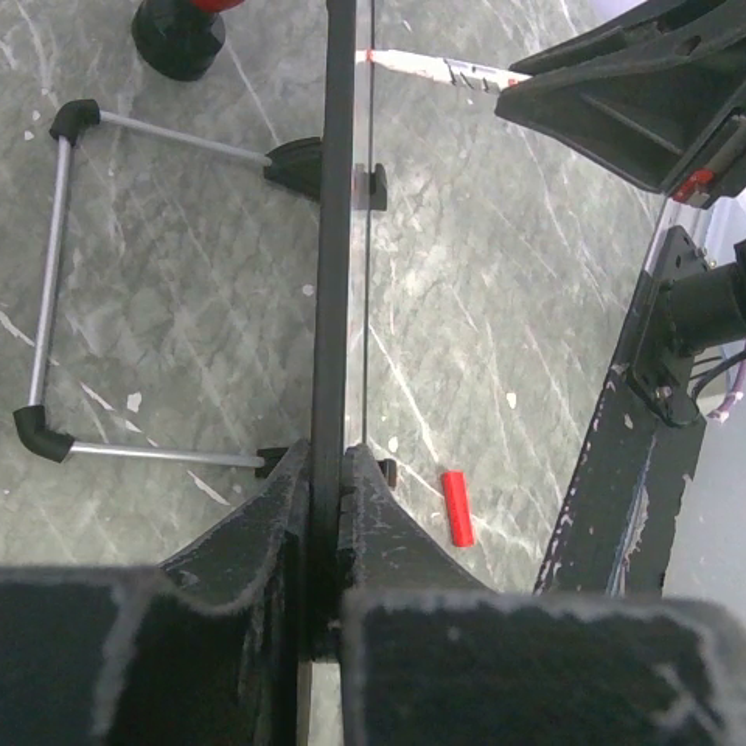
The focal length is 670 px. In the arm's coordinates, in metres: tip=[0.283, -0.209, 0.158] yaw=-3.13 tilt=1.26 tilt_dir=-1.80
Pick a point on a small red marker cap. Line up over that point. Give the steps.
Small red marker cap: at (453, 481)
Spot straight below the gripper: (119, 509)
Error right in the picture ~ 0.181 m
Error up in the picture ~ 0.028 m
Picture right, in the arm's axes = (cos(yaw), sin(yaw)) = (cos(-3.13), sin(-3.13)) = (-1.000, -0.012)
Picture up, in the arm's axes = (-sin(yaw), cos(yaw)) = (0.012, -1.000)
Move = error right * picture right + error up * picture up = 0.181 * (-1.000, -0.012) + 0.028 * (0.012, -1.000) = (-0.181, -0.030) m
Target = tip + move = (0.283, -0.209) + (-0.181, -0.030) = (0.102, -0.239) m
Length of the move = sqrt((-0.181)**2 + (-0.030)**2) = 0.183 m
Lined up before the move (within 0.02 m)? 0.183 >= 0.02, so no
